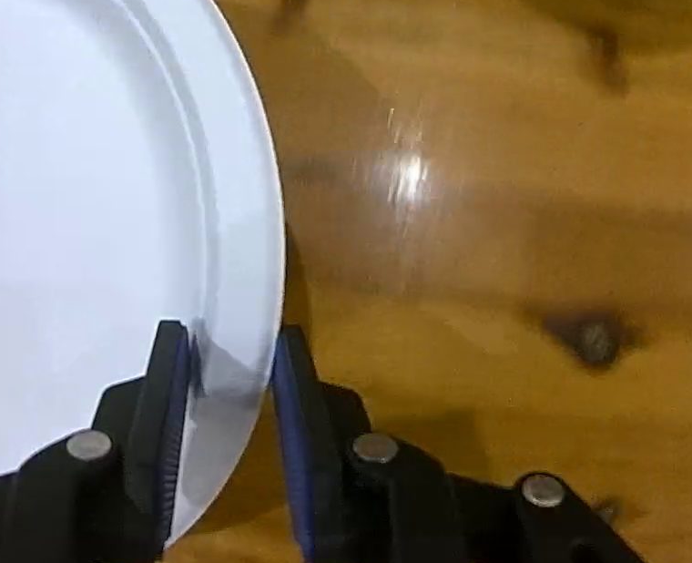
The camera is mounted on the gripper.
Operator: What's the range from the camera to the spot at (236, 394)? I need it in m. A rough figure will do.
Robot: 0.12m.
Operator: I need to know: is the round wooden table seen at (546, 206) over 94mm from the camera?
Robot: Yes.
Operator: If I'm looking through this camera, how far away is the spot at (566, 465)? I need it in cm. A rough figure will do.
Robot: 20cm.
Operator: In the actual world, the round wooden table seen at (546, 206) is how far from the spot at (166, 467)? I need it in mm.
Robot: 169mm.
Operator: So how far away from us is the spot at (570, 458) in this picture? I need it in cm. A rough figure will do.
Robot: 20cm.
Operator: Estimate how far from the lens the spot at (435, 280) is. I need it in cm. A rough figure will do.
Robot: 20cm.
